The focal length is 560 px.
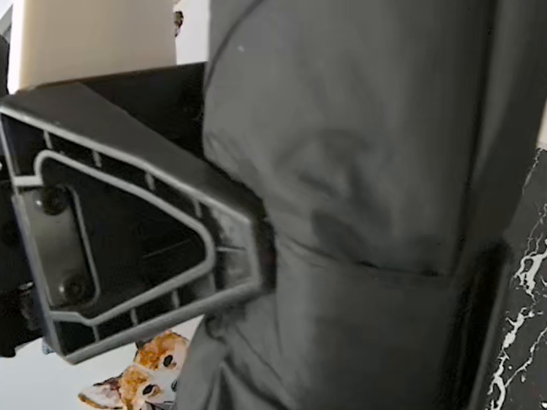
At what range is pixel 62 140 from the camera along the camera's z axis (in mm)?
134

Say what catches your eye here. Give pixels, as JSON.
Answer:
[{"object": "black umbrella", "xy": [384, 48]}]

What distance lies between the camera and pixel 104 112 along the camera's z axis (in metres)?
0.134

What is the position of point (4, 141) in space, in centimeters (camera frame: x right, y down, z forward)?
(-6.0, -1.4, 13.9)

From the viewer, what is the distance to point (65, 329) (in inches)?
5.74

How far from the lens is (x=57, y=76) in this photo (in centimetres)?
15.2

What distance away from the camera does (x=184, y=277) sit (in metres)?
0.118

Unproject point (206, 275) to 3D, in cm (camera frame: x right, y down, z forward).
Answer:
(-1.2, 1.3, 11.5)

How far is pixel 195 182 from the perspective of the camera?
108mm

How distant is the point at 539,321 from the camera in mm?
422

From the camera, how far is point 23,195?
0.462ft
